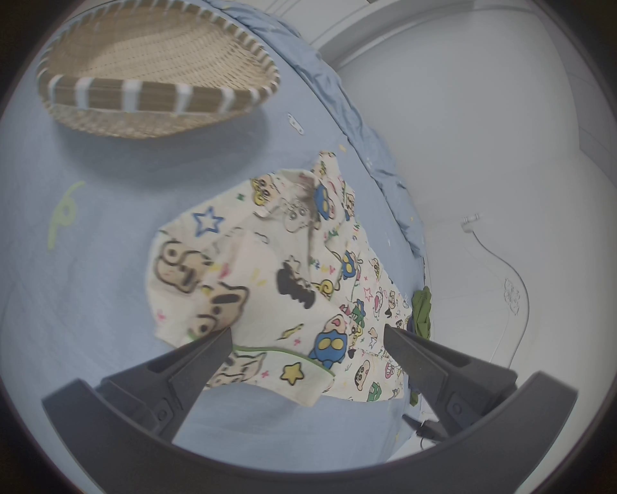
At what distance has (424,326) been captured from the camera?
54.5cm

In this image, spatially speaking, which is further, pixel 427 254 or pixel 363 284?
pixel 427 254

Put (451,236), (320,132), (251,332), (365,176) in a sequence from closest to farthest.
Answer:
(251,332) < (320,132) < (365,176) < (451,236)

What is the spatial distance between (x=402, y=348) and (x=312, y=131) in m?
0.39

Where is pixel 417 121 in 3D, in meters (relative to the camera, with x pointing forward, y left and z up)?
(1.029, -0.918, 1.052)

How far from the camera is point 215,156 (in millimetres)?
140

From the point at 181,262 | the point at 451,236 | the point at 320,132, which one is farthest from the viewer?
the point at 451,236

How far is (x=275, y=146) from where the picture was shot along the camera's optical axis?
0.21m

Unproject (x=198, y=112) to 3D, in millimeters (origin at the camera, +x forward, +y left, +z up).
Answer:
(70, 65, 80)

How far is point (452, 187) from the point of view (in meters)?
1.32

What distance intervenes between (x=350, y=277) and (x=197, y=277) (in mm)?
211

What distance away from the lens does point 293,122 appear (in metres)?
0.27

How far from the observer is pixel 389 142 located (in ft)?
4.11

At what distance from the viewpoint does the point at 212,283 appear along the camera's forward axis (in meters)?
0.10

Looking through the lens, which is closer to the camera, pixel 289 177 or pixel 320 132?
pixel 289 177

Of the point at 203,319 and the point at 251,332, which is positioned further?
the point at 251,332

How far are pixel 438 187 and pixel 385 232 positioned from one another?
5.033 feet

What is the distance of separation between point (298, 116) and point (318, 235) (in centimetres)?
27.1

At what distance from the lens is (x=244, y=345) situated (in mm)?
103

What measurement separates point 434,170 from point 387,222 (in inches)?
53.61

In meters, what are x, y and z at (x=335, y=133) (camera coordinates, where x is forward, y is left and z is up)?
(0.418, -0.080, 0.324)

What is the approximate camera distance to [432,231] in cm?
122.5

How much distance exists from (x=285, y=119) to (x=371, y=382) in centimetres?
50.0
